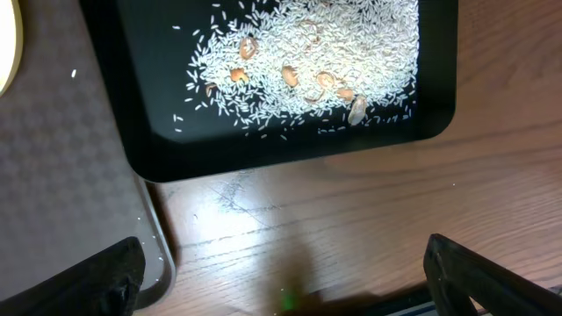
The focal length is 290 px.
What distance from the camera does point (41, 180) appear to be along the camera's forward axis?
0.847 ft

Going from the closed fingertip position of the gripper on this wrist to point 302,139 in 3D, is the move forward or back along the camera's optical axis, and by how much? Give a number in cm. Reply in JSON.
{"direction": "forward", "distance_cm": 17.8}

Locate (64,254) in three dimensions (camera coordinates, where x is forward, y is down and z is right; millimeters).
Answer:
(280, 98, -212)

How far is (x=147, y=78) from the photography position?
24.5 cm

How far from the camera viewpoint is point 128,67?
23.7 centimetres

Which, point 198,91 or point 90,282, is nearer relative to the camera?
point 90,282

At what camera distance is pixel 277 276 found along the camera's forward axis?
31.6cm

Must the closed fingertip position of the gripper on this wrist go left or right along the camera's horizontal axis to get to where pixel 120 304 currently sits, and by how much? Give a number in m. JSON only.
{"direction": "left", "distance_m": 0.046}

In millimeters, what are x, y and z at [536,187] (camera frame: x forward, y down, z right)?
(319, 35, 292)

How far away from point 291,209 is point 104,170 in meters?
0.183

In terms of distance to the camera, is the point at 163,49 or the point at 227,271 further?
the point at 227,271

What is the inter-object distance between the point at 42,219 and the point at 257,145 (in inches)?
8.50

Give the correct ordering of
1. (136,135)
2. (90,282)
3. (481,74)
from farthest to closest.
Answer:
1. (481,74)
2. (136,135)
3. (90,282)

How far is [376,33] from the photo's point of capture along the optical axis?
25.2 cm

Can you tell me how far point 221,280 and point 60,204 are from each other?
0.575 feet

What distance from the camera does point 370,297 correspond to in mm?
337

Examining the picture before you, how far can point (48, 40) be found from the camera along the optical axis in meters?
0.229

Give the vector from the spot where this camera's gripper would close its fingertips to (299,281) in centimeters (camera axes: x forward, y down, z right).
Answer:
(22.6, 10.6, 2.4)

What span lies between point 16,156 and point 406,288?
1.398ft

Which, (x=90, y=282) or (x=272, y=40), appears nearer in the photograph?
(x=90, y=282)

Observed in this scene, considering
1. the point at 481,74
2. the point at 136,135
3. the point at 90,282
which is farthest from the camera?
the point at 481,74

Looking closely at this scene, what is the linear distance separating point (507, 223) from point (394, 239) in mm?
137

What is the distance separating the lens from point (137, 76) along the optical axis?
0.243 m

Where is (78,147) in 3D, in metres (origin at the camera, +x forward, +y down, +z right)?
(0.253, -0.009, -0.179)

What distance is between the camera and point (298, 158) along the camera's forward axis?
254mm

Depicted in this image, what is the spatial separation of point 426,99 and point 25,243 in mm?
407

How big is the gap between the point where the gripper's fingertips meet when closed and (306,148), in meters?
0.181
